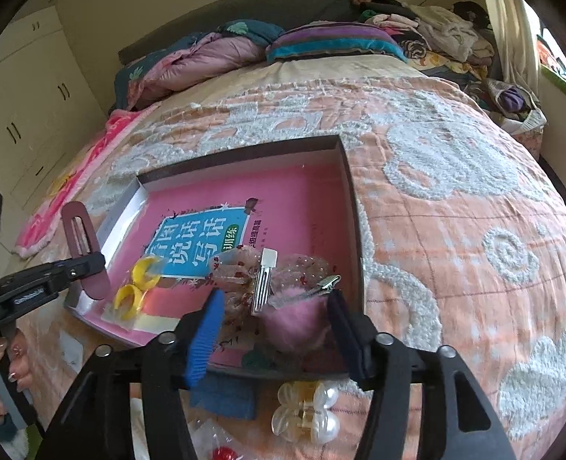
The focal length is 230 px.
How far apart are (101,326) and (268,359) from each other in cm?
19.3

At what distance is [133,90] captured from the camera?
0.859 meters

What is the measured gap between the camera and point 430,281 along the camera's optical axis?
0.144m

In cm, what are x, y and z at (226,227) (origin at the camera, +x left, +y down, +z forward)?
(5.6, -0.3, 22.2)

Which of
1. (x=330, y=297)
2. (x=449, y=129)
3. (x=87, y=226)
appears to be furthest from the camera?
(x=449, y=129)

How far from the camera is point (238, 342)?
148 mm

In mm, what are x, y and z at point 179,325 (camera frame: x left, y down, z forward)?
(42, 39, 81)

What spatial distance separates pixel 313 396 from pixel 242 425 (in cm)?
6.0

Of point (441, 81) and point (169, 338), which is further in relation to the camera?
point (441, 81)

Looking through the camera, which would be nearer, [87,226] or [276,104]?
[87,226]

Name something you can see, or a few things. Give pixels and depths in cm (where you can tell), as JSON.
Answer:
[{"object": "clear bag", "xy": [138, 286]}, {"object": "pink fluffy clip", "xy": [300, 320], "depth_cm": 11.1}, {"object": "pink book", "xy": [307, 201], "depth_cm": 22.4}, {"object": "silver clip", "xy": [263, 279], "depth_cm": 14.6}, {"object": "peach quilted bed cover", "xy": [445, 223], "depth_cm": 17.2}]

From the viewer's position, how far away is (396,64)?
582 mm

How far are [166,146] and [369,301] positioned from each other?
0.477m

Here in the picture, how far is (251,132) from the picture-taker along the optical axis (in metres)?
0.368

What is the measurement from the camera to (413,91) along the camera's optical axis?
38.2 cm

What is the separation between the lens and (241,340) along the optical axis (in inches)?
5.82

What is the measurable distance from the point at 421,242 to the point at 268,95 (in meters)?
0.480

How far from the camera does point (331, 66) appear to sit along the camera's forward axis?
0.632m
